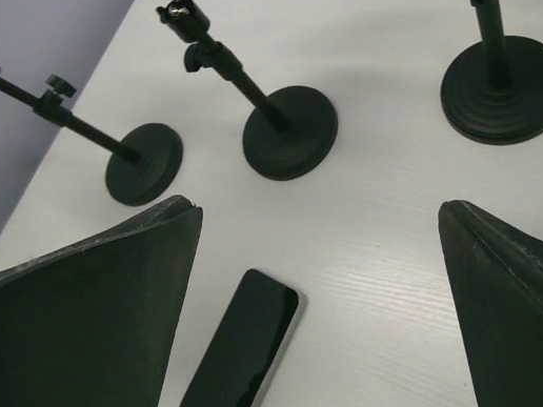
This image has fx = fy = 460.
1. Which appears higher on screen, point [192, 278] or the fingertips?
the fingertips
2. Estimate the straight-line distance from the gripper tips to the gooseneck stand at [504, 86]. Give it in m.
0.317m
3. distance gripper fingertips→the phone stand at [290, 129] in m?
0.345m
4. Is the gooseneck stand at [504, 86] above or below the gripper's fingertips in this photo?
above
